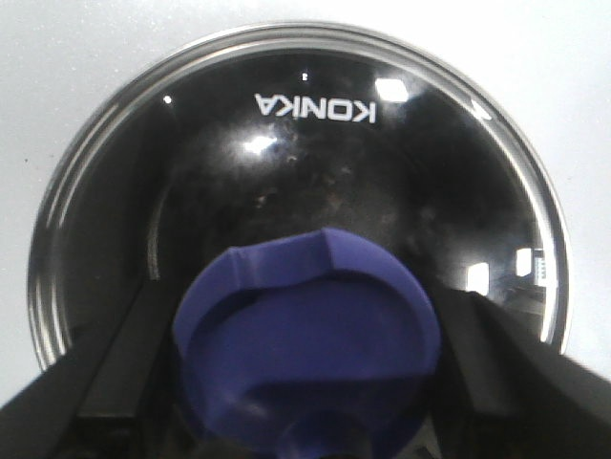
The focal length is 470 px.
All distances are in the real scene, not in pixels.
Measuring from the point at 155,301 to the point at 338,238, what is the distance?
4.3 cm

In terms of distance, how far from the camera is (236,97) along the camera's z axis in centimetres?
14.7

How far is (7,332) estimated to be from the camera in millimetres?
237

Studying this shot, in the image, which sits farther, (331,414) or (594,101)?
(594,101)

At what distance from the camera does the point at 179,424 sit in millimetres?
101

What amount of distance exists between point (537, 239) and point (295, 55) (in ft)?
0.30

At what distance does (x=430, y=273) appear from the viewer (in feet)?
0.49

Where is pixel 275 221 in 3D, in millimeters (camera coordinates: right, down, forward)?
(-10, 4, 154)

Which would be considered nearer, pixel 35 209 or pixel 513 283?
pixel 513 283

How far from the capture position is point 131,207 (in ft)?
0.50

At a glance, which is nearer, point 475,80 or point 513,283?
point 513,283

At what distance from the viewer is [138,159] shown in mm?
149

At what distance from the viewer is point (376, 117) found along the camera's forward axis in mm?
147

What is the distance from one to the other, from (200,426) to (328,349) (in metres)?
0.03

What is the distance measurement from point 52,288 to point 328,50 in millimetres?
110

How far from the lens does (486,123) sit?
0.14m

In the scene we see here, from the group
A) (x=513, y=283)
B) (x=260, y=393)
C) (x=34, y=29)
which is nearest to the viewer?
(x=260, y=393)

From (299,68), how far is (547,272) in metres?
0.10

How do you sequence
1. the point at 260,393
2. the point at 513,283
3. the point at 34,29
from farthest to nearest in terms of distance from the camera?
the point at 34,29, the point at 513,283, the point at 260,393

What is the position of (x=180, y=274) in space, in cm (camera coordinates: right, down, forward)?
(-4.1, 2.1, 15.5)

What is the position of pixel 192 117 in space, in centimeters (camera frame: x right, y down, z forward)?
(-3.6, -2.9, 14.8)

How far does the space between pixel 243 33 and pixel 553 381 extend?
12.2 centimetres

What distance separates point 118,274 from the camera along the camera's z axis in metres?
0.15
